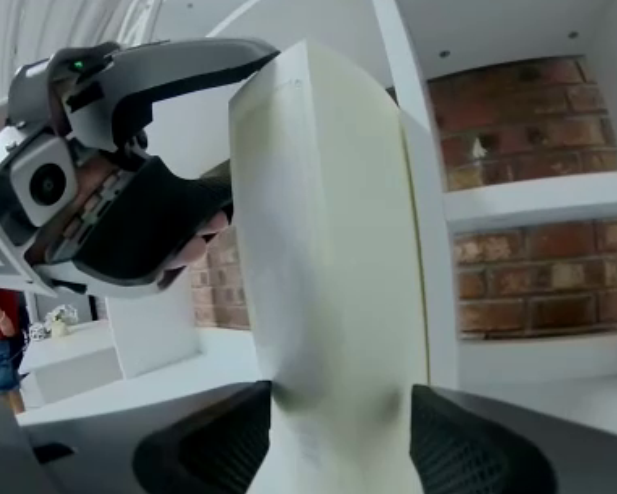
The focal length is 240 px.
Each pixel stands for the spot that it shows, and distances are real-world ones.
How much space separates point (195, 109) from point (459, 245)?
0.491 metres

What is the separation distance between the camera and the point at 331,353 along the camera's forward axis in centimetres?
7.6

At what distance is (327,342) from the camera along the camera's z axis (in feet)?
0.251

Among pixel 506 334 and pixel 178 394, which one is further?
pixel 178 394

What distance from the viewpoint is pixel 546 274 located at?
0.909 ft

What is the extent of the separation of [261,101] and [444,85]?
43.8 centimetres

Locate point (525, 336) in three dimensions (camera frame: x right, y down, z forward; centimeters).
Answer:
(34.7, 14.0, 29.0)

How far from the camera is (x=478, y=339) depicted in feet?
1.092

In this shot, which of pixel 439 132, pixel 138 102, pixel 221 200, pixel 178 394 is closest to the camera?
pixel 138 102

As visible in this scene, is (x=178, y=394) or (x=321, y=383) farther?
(x=178, y=394)

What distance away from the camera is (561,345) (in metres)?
0.207

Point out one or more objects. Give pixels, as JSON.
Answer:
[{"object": "slab", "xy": [334, 206]}]

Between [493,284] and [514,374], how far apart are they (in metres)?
0.146

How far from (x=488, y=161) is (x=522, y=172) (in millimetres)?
58

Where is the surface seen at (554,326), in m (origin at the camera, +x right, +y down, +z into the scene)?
(0.388, 0.121, 0.264)

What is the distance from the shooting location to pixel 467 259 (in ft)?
1.155

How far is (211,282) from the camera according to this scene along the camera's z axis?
2.457 feet

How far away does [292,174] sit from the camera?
0.273 ft
